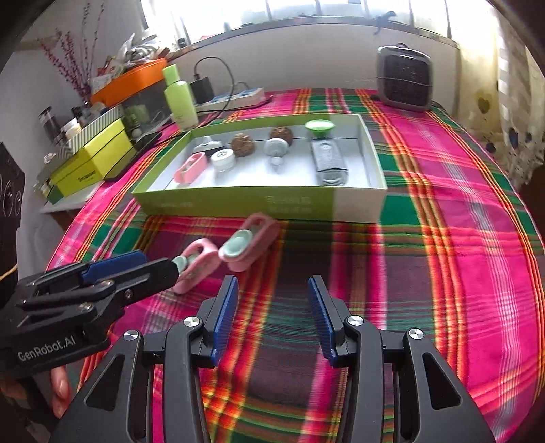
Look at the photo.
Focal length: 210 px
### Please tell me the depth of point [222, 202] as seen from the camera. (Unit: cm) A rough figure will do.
About 17 cm.

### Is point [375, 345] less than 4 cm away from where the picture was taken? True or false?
False.

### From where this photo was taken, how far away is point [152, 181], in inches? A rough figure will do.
About 9 in.

